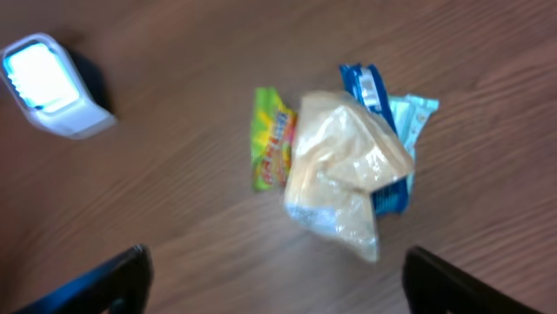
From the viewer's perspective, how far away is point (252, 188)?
0.404 meters

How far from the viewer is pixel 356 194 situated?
0.295 metres

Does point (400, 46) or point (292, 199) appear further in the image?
point (400, 46)

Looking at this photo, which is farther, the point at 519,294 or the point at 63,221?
the point at 63,221

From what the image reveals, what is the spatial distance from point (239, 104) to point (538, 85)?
0.386 m

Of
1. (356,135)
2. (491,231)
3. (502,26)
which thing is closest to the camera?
(356,135)

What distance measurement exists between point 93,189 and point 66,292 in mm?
467

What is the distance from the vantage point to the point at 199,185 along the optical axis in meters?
0.421

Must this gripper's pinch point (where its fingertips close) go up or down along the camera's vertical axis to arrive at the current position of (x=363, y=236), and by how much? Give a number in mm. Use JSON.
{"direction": "down", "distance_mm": 51}

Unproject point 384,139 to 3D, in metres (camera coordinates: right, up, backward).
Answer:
(0.112, 0.016, -0.291)

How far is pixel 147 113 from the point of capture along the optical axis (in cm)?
45.1

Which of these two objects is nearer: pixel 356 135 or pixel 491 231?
pixel 356 135

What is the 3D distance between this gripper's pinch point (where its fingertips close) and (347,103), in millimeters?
247

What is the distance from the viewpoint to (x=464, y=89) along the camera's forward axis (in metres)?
0.362

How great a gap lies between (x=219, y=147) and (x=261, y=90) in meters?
0.125

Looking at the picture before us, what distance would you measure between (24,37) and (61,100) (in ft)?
0.783

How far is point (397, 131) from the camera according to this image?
0.335m

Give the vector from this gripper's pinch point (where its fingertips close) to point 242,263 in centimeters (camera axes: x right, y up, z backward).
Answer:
(-4.7, -11.7, -30.1)

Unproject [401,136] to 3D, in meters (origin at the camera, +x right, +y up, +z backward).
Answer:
(0.149, 0.023, -0.333)

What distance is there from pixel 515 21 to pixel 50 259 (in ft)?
2.508

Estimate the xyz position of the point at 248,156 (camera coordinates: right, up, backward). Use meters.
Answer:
(-0.040, -0.001, -0.410)

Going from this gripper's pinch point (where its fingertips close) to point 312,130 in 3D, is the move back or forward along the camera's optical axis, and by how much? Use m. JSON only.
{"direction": "forward", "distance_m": 0.220}

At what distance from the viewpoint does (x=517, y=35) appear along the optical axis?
35.6 cm

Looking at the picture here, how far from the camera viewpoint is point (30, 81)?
0.404m

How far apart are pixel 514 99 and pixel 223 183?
39.6 cm

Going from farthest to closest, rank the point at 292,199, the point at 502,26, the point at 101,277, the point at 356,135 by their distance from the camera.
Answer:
the point at 502,26 → the point at 292,199 → the point at 356,135 → the point at 101,277

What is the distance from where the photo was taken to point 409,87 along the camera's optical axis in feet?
1.232
